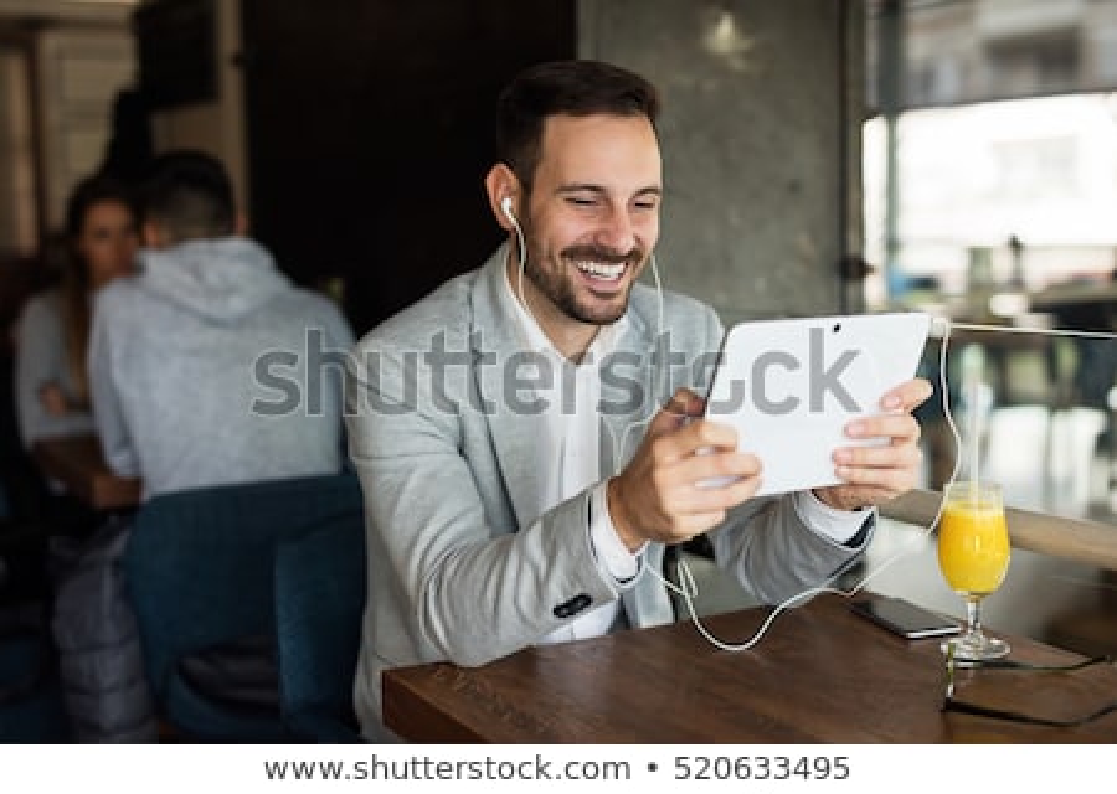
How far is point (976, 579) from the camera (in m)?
1.36
